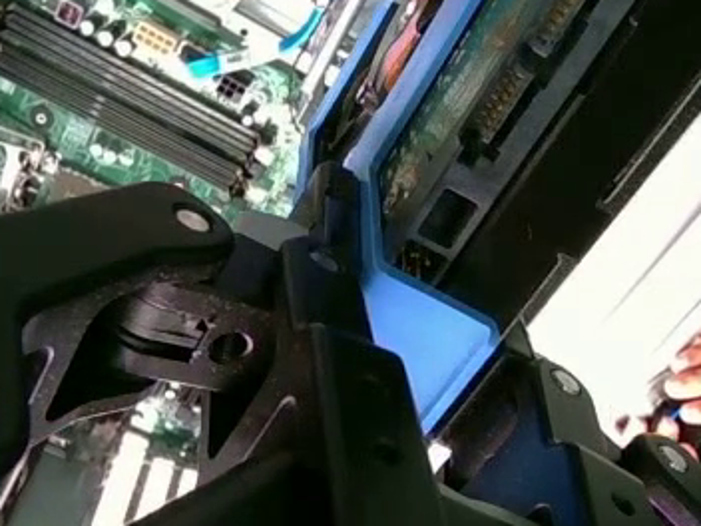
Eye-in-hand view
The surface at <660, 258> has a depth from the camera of 17.8 inches.
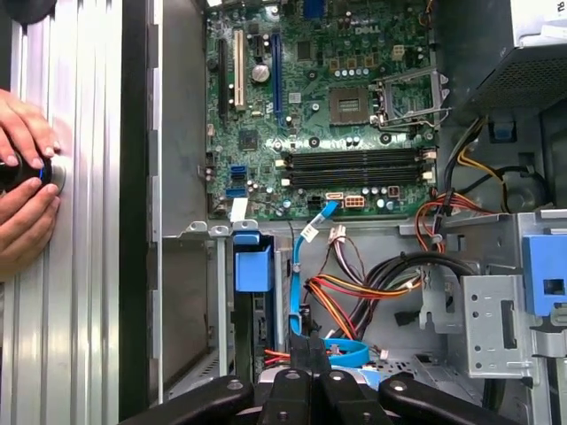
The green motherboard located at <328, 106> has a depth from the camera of 14.8 inches.
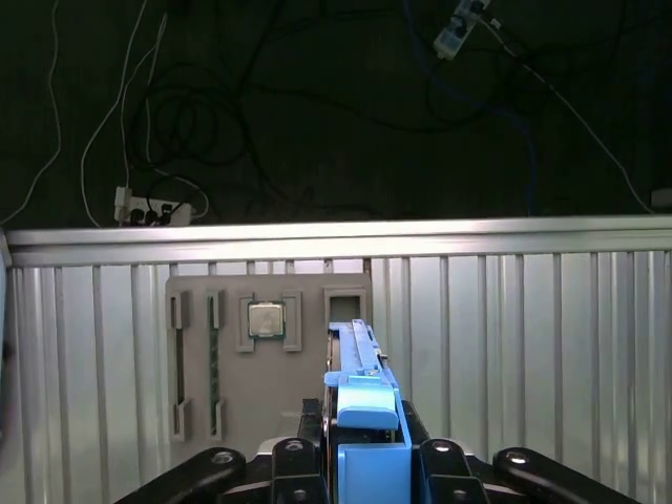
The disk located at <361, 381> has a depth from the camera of 5.4 inches.
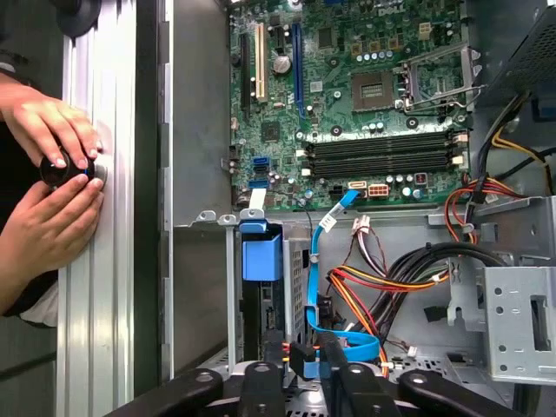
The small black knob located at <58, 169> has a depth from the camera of 16.6 inches.
